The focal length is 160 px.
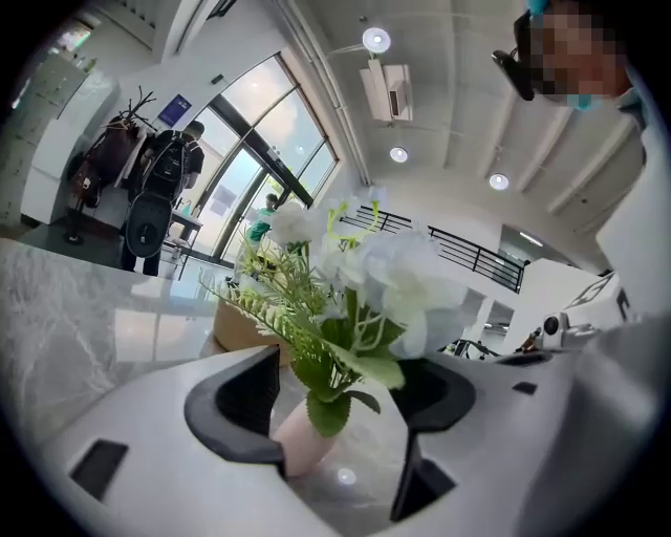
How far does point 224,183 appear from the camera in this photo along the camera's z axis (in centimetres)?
240.0

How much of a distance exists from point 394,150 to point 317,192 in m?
2.583

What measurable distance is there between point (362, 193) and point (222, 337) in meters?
6.123

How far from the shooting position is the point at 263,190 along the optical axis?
10.246ft

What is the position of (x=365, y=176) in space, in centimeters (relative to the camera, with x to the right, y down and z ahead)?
(112.3, -326.8, 518.2)

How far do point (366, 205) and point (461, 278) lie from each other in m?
3.841

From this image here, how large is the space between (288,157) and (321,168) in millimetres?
1287

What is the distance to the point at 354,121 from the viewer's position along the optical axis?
355.7 cm

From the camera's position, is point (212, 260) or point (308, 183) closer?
point (212, 260)

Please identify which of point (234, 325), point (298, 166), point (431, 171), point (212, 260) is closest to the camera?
point (234, 325)

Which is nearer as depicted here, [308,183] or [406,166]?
[308,183]

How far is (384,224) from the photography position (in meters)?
4.885

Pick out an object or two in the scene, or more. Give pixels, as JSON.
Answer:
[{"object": "slim pink vase", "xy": [303, 442]}]

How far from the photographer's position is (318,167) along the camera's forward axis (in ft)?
13.610

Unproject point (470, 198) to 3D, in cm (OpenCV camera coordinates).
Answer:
(437.7, -220.5, 390.9)

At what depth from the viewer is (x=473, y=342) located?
8.245ft

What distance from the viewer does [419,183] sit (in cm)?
466.9

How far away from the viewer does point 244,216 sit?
3018 mm
